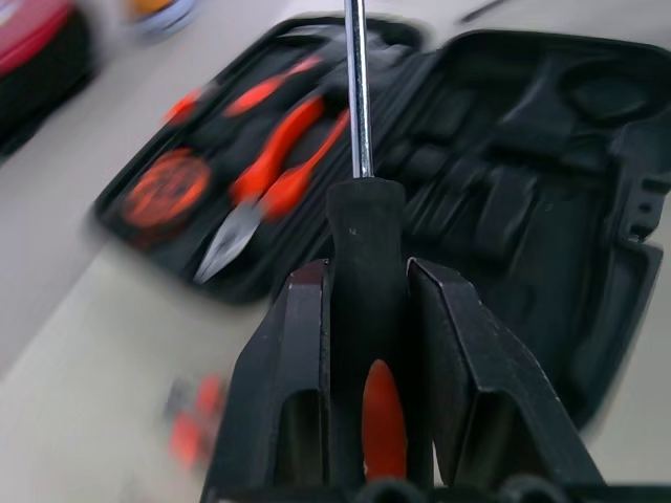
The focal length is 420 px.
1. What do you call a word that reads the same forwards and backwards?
It is called a palindrome.
2. Find which of pixel (x=287, y=84) and the point at (x=365, y=263) lies farther from the camera.
pixel (x=287, y=84)
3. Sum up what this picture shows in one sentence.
A gripper is holding up a tool with a metal shaft in front of an open, blurred toolkit on a light surface.
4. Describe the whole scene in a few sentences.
A black gripper holds a tool with a dark handle and a thin metal shaft pointing upward. Behind it, out of focus, an open black case lies on a pale surface with orange and black tools in one half and mostly empty molded slots in the other. A few blurry red or orange items sit elsewhere on the surface.
5. Work out how far pixel (x=34, y=315) is from the camera's viewpoint. Report lengths in mm. Digits only.
255
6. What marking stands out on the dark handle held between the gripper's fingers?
It has an elongated, rounded orange-red patch near its lower end.
